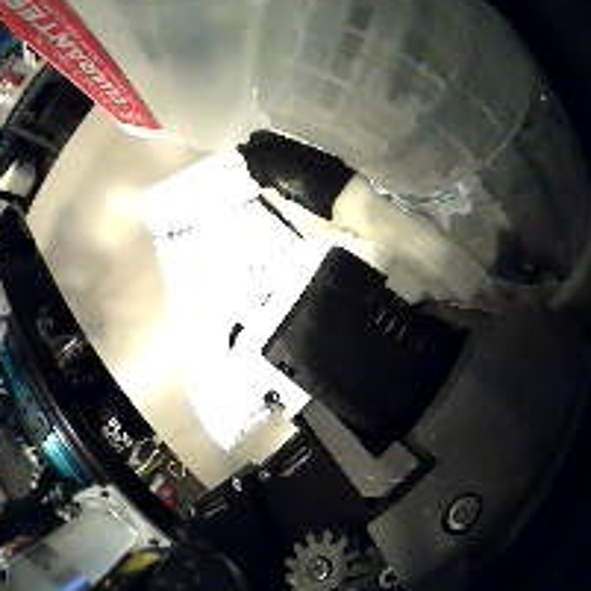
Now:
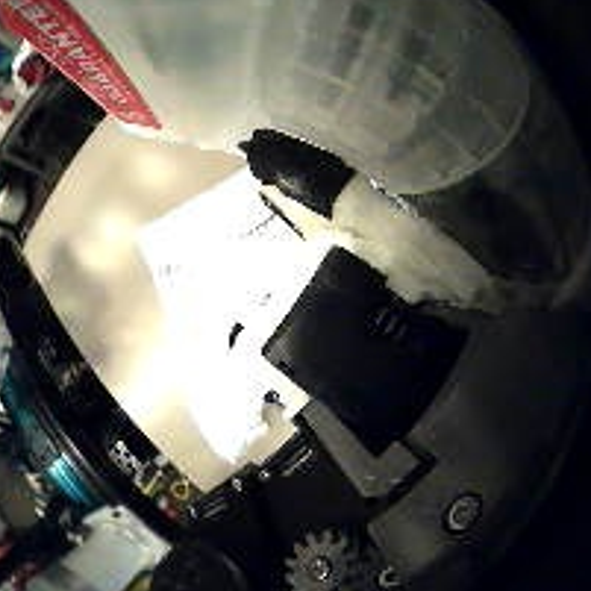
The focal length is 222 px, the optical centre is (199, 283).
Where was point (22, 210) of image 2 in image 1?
[32, 183]
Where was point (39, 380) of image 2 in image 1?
[37, 354]
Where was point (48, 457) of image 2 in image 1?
[40, 428]
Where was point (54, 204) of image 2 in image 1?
[54, 178]
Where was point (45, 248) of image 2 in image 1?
[47, 222]
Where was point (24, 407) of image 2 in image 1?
[20, 378]
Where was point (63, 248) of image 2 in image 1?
[66, 219]
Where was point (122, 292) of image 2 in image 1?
[123, 268]
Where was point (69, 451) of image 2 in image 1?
[62, 427]
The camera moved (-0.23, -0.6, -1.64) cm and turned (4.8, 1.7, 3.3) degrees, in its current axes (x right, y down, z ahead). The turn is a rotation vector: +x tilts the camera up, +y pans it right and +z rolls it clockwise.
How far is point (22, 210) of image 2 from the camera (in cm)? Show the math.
Match in image 1: (32, 183)
Lens distortion: too large to triangulate
Depth by eye ~ 147.5 cm
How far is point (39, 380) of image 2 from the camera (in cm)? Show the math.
Match in image 1: (37, 354)
Lens distortion: too large to triangulate
Depth by eye ~ 32.9 cm
